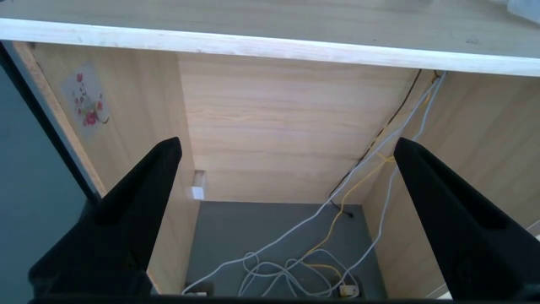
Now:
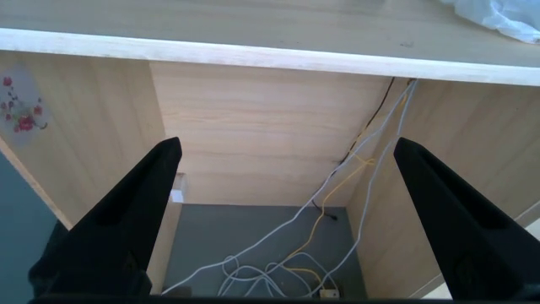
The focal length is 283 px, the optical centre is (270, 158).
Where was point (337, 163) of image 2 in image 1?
[356, 160]
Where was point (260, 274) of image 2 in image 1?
[280, 270]
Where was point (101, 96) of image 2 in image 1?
[143, 93]
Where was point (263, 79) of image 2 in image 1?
[289, 77]
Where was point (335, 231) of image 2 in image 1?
[352, 228]
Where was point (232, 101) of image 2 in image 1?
[257, 99]
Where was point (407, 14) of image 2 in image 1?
[463, 11]
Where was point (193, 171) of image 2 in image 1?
[213, 168]
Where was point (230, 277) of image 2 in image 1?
[251, 273]
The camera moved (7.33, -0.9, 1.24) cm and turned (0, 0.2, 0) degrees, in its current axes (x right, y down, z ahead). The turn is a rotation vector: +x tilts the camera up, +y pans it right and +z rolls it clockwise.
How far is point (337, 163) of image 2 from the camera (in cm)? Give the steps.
Match in image 1: (356, 160)
Lens distortion: small
Without the rotation = (356, 160) rotated by (0, -0.2, 0) degrees = (355, 160)
Disparity in x = 355 − 337 = 18 px
Pixels from centre = 355 − 270 = 85 px
Depth = (focal length × move right − pixels from centre × move ahead) / disparity = (283 × 7.33 − 85 × 1.24) / 18 = (2074.39 − 105.4) / 18 = 1968.99 / 18 = 109.4 cm
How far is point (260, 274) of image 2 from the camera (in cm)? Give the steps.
Match in image 1: (280, 270)
Lens distortion: small
Without the rotation = (280, 270) rotated by (0, -0.2, 0) degrees = (279, 270)
Disparity in x = 279 − 260 = 19 px
Pixels from centre = 279 − 270 = 9 px
Depth = (focal length × move right − pixels from centre × move ahead) / disparity = (283 × 7.33 − 9 × 1.24) / 19 = (2074.39 − 11.16) / 19 = 2063.23 / 19 = 108.6 cm
